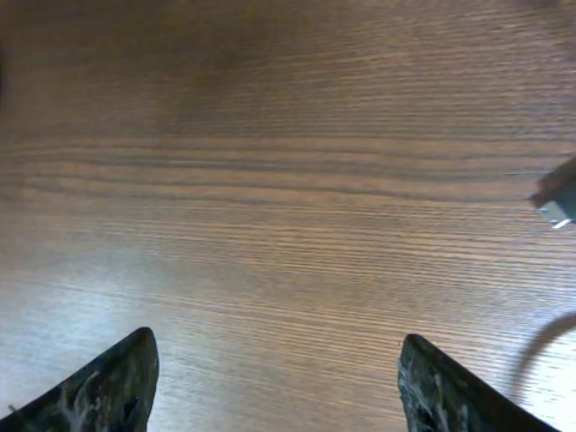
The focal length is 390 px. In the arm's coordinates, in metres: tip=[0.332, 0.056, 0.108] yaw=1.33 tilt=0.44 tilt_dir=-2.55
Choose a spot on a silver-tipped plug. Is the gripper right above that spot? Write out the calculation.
Silver-tipped plug: at (573, 201)
Spot straight below the gripper: (356, 250)
Offset right in the picture: about 0.093 m
Offset up in the picture: about 0.031 m
Picture right, in the arm's axes = (cos(yaw), sin(yaw)) = (cos(1.33), sin(1.33)) = (0.238, 0.971)
Picture up, in the arm's axes = (-sin(yaw), cos(yaw)) = (-0.971, 0.238)
Move = offset right * picture right + offset up * picture up = 0.093 * (0.238, 0.971) + 0.031 * (-0.971, 0.238) = (-0.008, 0.098) m
Target = tip + move = (0.332, 0.056) + (-0.008, 0.098) = (0.324, 0.154) m
Length of the move = sqrt((-0.008)^2 + 0.098^2) = 0.098 m
Lined up (within 0.02 m)? 0.098 >= 0.02, so no
